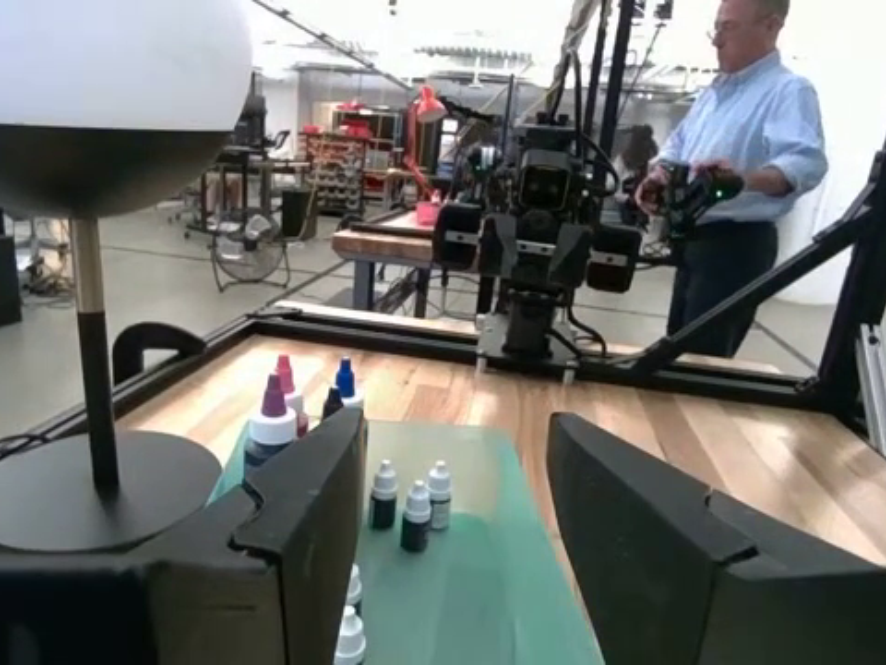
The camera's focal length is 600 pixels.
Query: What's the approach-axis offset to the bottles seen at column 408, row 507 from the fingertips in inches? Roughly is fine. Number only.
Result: 10
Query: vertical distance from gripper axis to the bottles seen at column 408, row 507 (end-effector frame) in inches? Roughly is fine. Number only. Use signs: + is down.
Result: +7
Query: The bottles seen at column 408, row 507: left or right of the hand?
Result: left
